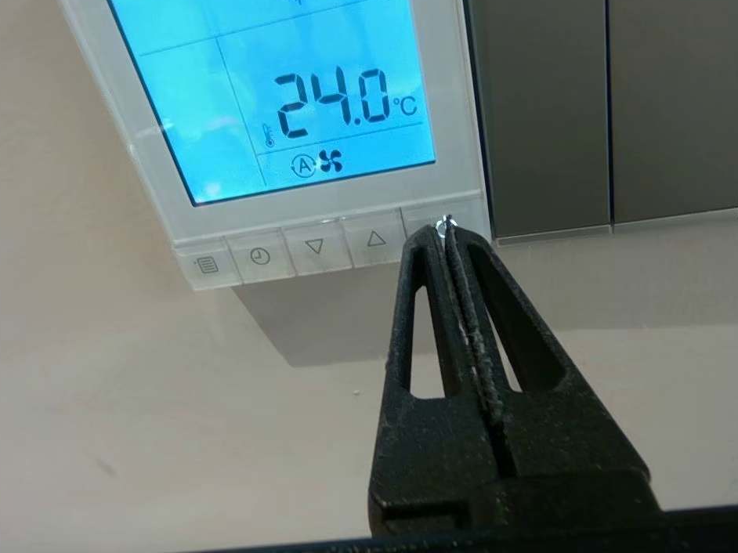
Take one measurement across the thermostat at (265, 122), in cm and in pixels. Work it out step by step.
Actual span ≈ 8.3 cm
Opposite edges: (124, 139), (473, 98)
Span in the image = √((473 - 124)² + (139 - 98)²) = 351 px
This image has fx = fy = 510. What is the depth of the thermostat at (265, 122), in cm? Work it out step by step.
Distance = focal length · actual span / span in the image = 510 · 8.3 / 351 = 12.1 cm
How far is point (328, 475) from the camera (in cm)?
20.1
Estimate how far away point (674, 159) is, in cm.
11.2
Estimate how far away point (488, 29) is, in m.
0.105
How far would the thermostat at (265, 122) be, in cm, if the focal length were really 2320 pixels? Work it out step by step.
Distance = focal length · actual span / span in the image = 2320 · 8.3 / 351 = 54.9 cm
